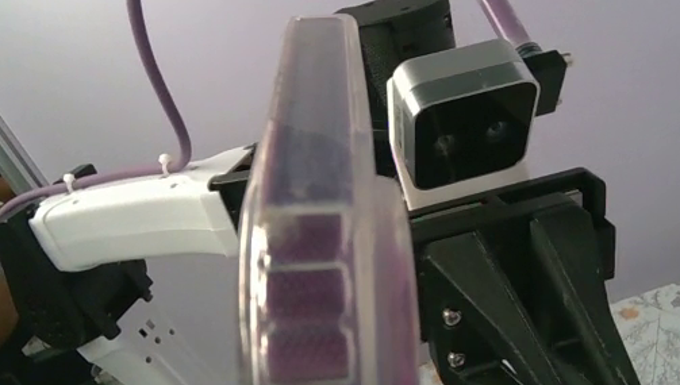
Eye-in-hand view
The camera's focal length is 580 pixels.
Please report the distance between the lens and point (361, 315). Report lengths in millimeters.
About 51 mm

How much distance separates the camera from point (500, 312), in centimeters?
About 18.5 cm

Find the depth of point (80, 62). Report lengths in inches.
About 28.3 in

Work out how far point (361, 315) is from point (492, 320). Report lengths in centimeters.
About 14.4 cm

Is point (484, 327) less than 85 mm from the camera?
No

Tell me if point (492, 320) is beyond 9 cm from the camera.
Yes

